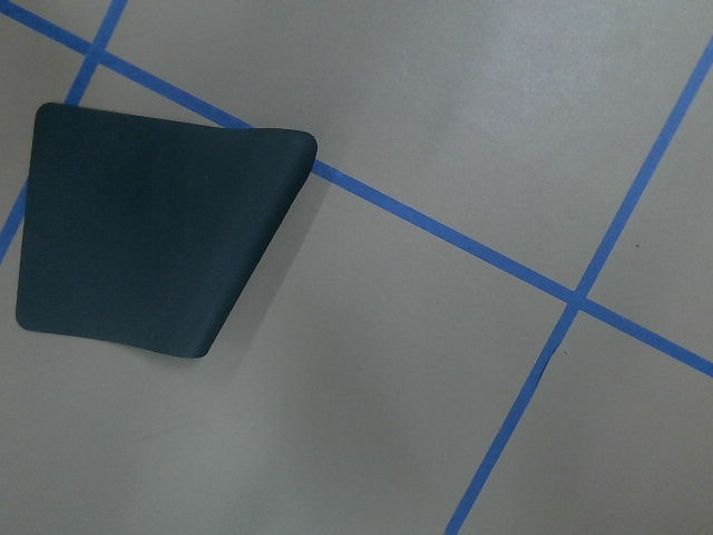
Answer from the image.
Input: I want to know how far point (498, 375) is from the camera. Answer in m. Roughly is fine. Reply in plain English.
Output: Its depth is about 0.39 m.
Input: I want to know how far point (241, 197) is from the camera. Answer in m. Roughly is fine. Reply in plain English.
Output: Its depth is about 0.36 m.
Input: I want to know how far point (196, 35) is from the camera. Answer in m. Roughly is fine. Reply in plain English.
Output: Its depth is about 0.36 m.
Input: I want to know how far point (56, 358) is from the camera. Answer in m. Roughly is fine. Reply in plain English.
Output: Its depth is about 0.38 m.
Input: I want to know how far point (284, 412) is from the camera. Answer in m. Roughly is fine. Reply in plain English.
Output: Its depth is about 0.39 m.
